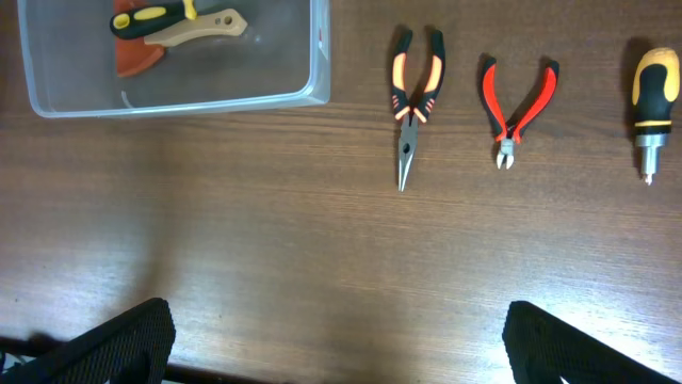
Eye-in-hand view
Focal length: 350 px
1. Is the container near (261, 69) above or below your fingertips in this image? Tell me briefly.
In the image, the container near (261, 69) is above the fingertips.
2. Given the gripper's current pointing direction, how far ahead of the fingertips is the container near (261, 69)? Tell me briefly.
35.9 cm forward.
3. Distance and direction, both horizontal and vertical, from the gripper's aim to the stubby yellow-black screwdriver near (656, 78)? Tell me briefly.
I'd say 27.9 cm to the right and 3.6 cm up.
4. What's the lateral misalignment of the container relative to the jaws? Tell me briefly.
It's 9.3 cm to the left.
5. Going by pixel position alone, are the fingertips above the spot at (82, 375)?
Yes.
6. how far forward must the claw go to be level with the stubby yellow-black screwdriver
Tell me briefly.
Around 24.6 cm to go.
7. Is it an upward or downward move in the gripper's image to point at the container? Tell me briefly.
Shift up, then it points at the container.
